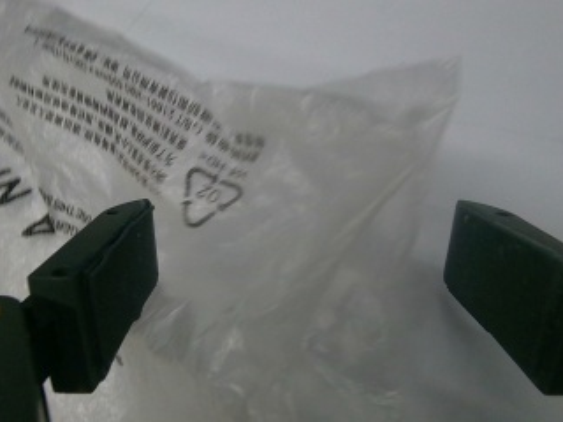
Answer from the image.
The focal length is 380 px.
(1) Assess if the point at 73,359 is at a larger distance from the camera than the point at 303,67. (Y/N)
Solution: N
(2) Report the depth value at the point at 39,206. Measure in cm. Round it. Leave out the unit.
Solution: 15
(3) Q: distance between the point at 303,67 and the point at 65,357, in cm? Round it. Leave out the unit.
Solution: 14
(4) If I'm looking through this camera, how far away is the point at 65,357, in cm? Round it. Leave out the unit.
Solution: 7
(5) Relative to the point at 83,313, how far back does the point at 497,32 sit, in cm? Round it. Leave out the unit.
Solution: 10
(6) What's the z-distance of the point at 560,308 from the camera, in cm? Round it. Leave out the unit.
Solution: 7
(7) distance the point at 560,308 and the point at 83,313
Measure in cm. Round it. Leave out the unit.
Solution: 8
